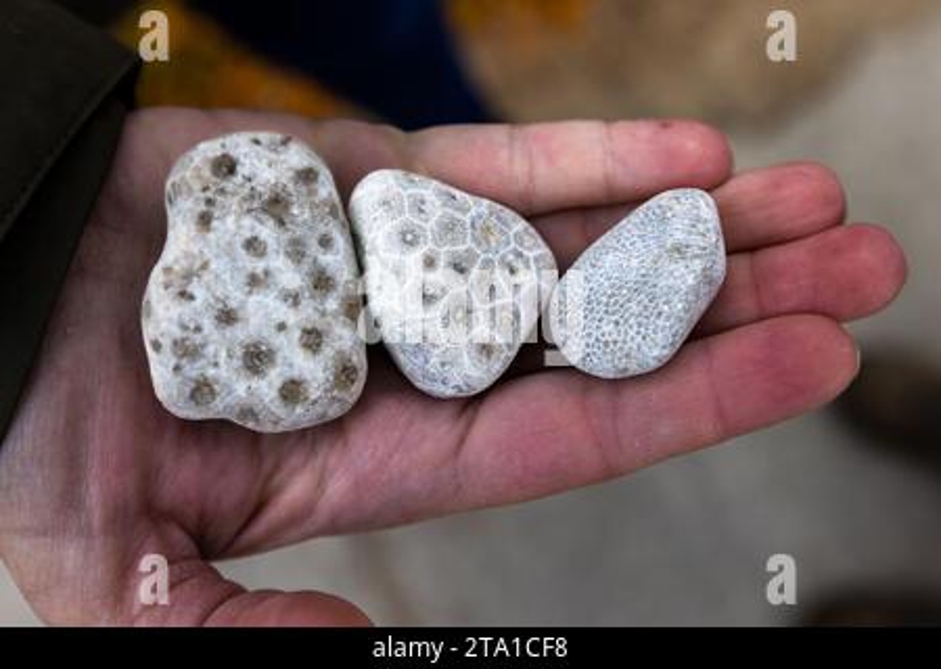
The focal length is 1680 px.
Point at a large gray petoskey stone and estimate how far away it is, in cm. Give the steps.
Position in the image: (254, 289)
Edges: (247, 132), (262, 431)
Size in pixels = sqrt((262 - 247)^2 + (431 - 132)^2) = 299 px
True size: about 6.0 cm
Distance = focal length * true size / size in pixels = 1680 * 6.0 / 299 = 33.7 cm
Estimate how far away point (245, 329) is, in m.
0.34
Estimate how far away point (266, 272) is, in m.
0.34
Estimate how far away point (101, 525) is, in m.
0.32
